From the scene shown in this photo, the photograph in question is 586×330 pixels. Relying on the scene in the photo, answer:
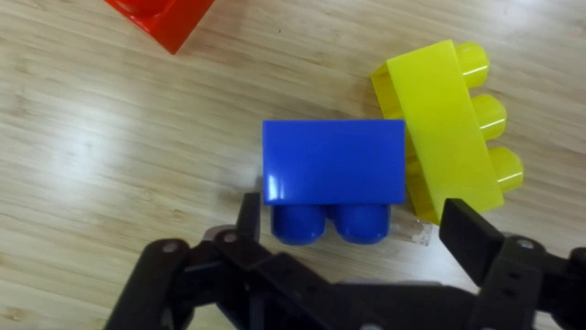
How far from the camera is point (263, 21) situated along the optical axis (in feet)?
0.667

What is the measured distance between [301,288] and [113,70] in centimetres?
18.4

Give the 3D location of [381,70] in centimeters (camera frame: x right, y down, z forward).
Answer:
(5.1, -5.5, 19.2)

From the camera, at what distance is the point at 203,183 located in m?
0.207

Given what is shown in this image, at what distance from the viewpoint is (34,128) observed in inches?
7.96

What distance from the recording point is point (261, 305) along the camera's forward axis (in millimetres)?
96

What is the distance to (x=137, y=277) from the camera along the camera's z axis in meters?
0.093

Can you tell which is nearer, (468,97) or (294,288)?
(294,288)

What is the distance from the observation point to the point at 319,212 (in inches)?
6.53

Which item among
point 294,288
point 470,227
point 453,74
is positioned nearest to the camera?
point 294,288

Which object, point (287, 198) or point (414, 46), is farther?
point (414, 46)

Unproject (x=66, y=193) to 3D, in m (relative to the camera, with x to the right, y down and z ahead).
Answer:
(-0.137, 0.016, 0.204)

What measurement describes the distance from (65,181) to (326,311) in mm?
196

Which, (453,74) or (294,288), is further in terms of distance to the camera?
(453,74)

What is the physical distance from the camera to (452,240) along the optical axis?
0.151m

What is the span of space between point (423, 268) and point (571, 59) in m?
0.159

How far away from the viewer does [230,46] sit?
0.204 metres

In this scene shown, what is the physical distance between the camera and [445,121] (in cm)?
18.1

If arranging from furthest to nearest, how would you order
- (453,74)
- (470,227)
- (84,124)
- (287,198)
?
(84,124), (453,74), (287,198), (470,227)

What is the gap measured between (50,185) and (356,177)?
0.600ft

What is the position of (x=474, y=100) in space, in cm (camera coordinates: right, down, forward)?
(10.1, -3.7, 18.6)

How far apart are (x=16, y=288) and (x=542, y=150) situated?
1.106ft

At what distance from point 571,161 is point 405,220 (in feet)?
0.365
